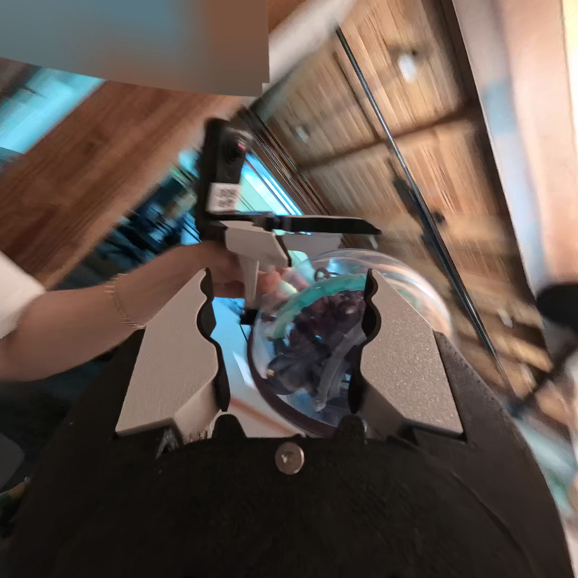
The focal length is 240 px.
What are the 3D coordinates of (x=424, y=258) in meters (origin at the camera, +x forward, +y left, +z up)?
(4.544, -2.530, 0.573)

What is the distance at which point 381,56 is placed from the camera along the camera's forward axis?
2.341m

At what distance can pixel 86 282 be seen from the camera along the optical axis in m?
2.227

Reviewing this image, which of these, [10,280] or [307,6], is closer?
[10,280]

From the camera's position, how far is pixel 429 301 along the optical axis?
151 mm

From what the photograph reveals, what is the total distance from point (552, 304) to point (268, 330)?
139.4 centimetres

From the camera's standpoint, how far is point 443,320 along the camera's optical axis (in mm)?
157

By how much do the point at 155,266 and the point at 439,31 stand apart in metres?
2.879

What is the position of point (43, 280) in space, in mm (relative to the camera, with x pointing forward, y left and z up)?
(545, 551, 19)

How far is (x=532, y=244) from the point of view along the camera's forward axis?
1.788m

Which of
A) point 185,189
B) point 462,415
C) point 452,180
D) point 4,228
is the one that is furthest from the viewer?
point 185,189

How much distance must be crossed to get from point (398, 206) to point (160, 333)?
14.601ft

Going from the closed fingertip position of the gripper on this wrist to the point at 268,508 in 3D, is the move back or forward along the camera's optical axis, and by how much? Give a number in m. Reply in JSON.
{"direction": "back", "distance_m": 0.110}

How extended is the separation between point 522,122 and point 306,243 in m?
1.824

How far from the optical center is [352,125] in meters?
3.300

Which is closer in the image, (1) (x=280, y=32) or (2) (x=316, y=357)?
(2) (x=316, y=357)

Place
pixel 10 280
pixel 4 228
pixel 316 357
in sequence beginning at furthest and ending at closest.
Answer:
pixel 4 228 → pixel 10 280 → pixel 316 357

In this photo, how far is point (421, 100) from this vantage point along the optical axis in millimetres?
2378

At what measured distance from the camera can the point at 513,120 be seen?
1264 mm

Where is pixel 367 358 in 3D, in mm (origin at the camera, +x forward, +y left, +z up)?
(76, -25, -22)

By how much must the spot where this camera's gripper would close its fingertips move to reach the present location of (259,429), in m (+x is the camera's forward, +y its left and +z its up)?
(0.721, 0.108, -0.520)

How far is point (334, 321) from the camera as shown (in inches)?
5.61

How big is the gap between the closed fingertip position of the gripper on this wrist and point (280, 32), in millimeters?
644

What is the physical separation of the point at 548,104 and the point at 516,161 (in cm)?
27.3

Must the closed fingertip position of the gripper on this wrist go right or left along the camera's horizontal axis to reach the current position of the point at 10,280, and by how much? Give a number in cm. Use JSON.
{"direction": "left", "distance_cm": 32.9}

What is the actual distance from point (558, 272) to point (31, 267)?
3187 millimetres

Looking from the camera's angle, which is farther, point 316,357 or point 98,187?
point 98,187
